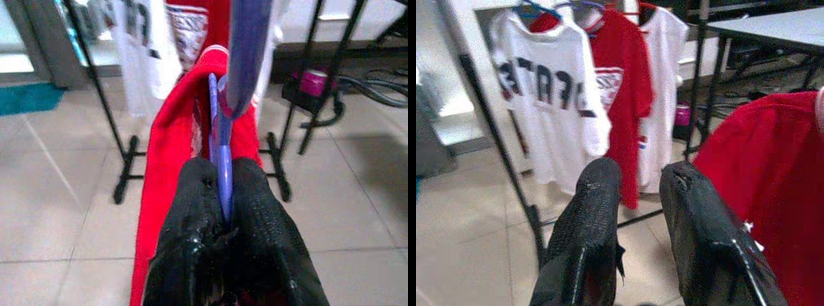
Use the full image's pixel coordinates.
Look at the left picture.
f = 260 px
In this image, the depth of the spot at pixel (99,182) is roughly 1020 mm.
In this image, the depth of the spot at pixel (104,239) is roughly 857 mm.
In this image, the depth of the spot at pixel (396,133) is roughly 1169 mm.
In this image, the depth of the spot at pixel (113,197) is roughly 951 mm.
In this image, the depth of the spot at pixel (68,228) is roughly 886 mm.
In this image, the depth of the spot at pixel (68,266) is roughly 801 mm.
